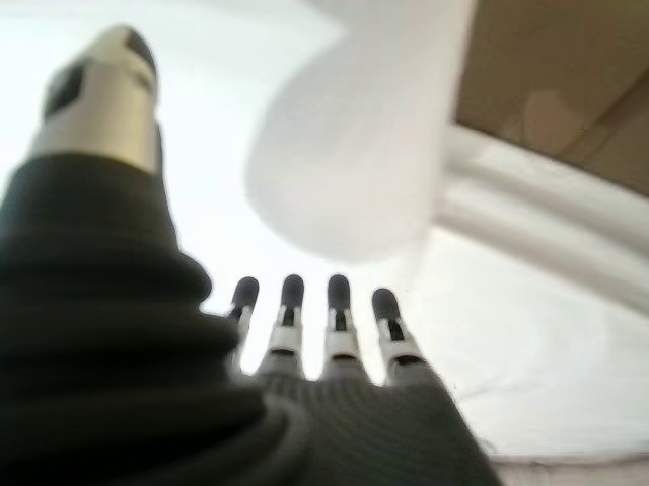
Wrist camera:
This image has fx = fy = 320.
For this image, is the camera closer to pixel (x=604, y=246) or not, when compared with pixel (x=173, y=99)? nope
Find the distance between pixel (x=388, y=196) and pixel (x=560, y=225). 23.3 cm
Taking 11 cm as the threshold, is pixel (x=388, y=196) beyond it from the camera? yep
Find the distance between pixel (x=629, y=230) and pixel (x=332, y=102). 39.0 cm
